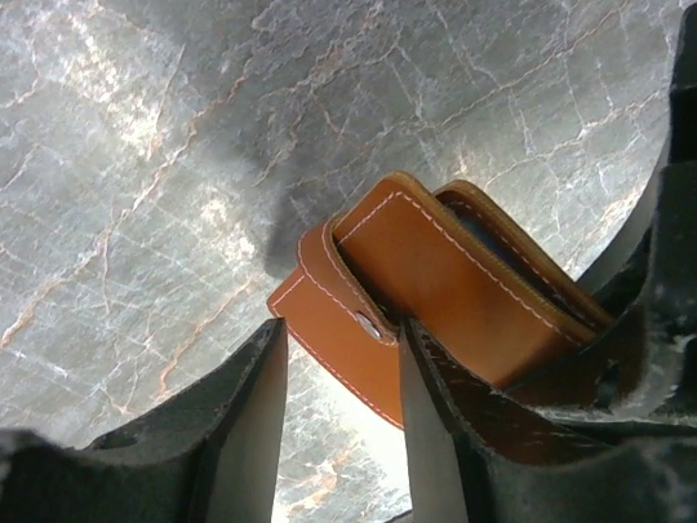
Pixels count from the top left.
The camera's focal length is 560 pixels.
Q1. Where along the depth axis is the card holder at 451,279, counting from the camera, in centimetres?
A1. 12.1 centimetres

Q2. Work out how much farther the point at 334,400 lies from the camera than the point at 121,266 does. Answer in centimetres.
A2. 5.5 centimetres

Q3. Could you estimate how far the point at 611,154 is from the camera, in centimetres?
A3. 20.6 centimetres

